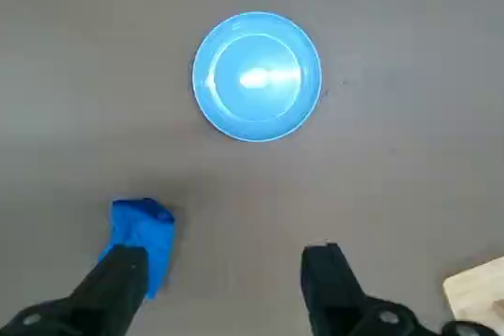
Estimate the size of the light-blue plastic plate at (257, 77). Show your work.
Actual size ≈ 19.7 cm
Edges: (256, 12), (256, 141)
Apparent size = 141 − 12 = 129 px
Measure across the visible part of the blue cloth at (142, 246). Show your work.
Actual size ≈ 9.7 cm
Edges: (109, 240), (170, 252)
Apparent size = √((170 − 109)² + (252 − 240)²) = 62 px
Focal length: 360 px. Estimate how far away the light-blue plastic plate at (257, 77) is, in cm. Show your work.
Distance = focal length × actual size ÷ apparent size = 360 × 19.7 ÷ 129 = 55.0 cm
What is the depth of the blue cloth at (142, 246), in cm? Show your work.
Distance = focal length × actual size ÷ apparent size = 360 × 9.7 ÷ 62 = 56.3 cm
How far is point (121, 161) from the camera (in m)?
0.590
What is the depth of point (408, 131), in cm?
58.8
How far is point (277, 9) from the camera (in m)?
0.567
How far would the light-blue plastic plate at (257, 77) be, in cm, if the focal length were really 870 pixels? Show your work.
Distance = focal length × actual size ÷ apparent size = 870 × 19.7 ÷ 129 = 132.9 cm
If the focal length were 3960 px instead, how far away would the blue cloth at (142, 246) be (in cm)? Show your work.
Distance = focal length × actual size ÷ apparent size = 3960 × 9.7 ÷ 62 = 619.5 cm
